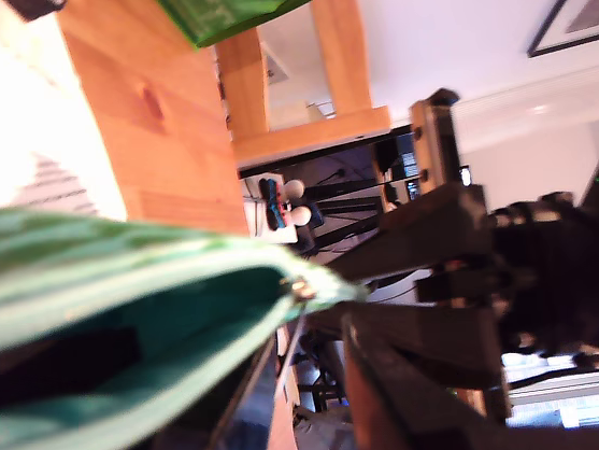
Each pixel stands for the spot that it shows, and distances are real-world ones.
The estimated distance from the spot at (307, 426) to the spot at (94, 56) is 297.5cm.
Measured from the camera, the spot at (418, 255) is 18.8cm away.
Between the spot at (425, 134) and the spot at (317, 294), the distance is 10.4cm.
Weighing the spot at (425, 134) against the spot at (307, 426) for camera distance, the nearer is the spot at (425, 134).
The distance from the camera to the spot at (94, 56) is 31.2cm.
